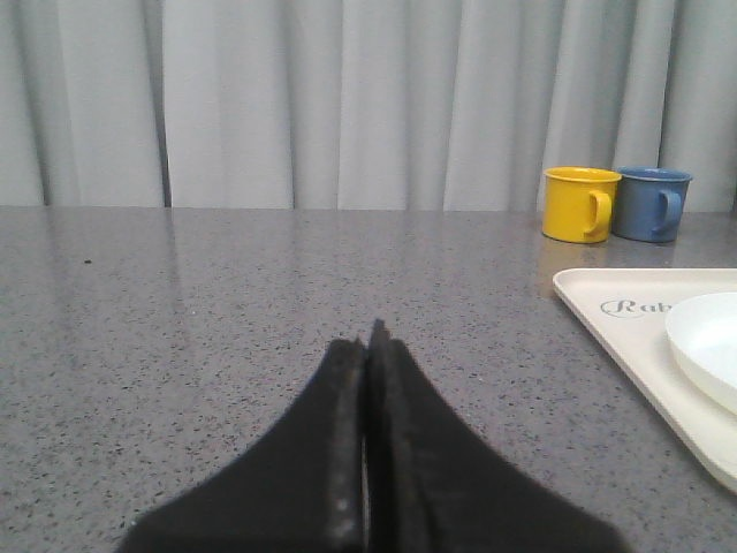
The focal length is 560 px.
more distant of point (x=425, y=283) / point (x=487, y=410): point (x=425, y=283)
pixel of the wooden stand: not in this picture
3D dist point (x=97, y=213) to point (x=282, y=129): 24.8 cm
